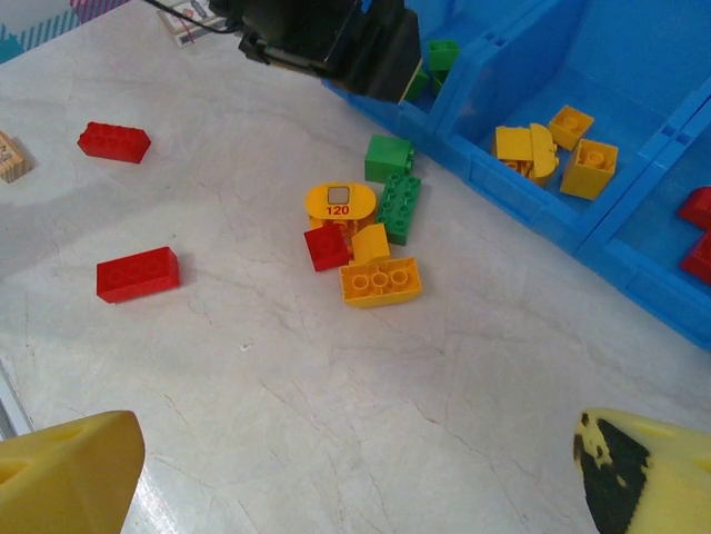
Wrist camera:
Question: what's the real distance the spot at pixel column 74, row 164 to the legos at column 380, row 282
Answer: 35.6 centimeters

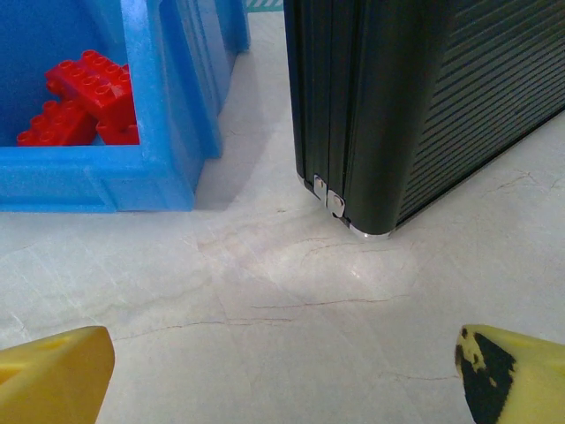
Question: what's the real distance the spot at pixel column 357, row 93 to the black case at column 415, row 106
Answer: 1.9 centimeters

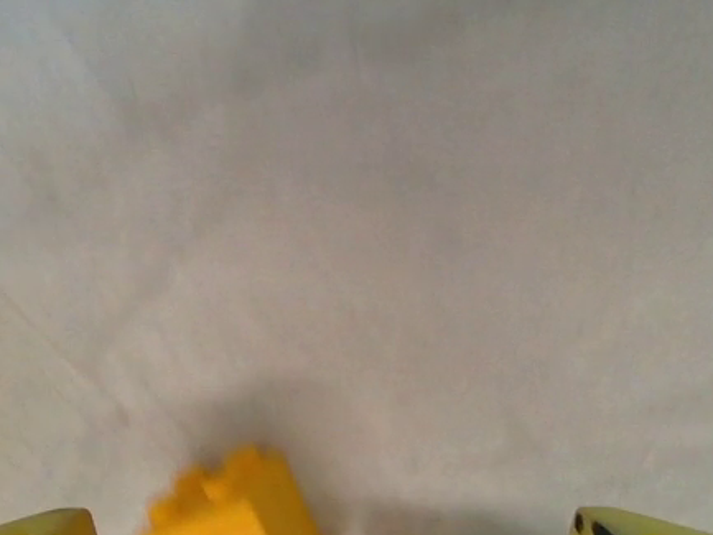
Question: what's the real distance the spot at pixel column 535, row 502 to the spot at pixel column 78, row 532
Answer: 12.1 centimeters

